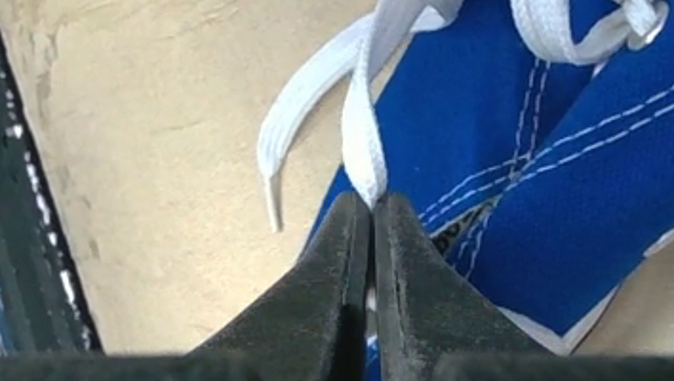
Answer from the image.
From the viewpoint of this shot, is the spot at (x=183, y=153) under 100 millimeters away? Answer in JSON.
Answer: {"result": false}
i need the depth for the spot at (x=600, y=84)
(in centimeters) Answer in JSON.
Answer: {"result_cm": 13.2}
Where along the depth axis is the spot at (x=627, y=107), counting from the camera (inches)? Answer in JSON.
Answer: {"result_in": 5.1}
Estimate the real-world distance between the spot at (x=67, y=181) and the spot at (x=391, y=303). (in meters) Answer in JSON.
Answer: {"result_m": 0.285}
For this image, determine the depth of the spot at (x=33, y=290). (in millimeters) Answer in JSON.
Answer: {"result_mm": 377}
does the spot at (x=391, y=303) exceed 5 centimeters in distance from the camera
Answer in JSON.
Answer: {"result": true}
